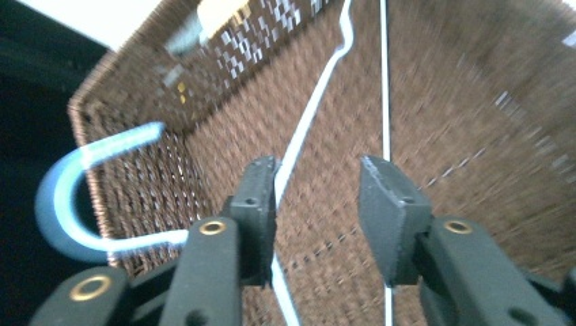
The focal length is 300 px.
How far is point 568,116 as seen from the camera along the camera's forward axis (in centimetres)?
16.0

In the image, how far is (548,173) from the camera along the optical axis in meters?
0.182

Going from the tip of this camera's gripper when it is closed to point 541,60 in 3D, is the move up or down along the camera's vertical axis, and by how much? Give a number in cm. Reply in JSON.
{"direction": "up", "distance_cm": 5.9}

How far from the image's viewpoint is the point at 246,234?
76 mm

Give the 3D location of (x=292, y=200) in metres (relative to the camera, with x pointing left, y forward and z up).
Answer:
(-0.005, 0.265, -0.034)

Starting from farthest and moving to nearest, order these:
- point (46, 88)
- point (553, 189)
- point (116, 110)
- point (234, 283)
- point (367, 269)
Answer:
point (46, 88) → point (116, 110) → point (367, 269) → point (553, 189) → point (234, 283)

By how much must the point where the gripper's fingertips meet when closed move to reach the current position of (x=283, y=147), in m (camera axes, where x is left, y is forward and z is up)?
(0.014, 0.162, 0.021)

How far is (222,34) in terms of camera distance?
0.242m

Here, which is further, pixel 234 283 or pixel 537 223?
pixel 537 223

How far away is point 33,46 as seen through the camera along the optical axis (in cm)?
90.9

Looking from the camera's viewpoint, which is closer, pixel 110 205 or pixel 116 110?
pixel 110 205

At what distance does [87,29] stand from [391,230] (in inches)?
55.87

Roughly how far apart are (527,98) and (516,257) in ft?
0.329

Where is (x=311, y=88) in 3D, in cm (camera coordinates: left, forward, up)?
(-2.3, 26.7, 6.7)

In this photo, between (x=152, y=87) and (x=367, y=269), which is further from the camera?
(x=152, y=87)

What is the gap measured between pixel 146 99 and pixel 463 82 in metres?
0.255

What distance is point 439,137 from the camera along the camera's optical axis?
0.214m

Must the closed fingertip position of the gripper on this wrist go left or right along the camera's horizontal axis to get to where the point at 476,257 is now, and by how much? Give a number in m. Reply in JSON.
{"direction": "right", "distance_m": 0.027}

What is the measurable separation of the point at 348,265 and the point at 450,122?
0.438 ft

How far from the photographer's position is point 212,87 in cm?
28.4

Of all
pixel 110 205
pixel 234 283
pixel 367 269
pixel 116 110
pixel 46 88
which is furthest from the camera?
pixel 46 88

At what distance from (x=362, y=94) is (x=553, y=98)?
0.121 m

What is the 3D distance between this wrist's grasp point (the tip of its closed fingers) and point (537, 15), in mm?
132

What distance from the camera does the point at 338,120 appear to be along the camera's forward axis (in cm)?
25.2

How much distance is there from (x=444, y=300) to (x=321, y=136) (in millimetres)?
203

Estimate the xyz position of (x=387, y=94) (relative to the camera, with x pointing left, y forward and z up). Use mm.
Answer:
(-81, 235, 54)

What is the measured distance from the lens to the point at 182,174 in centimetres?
28.8
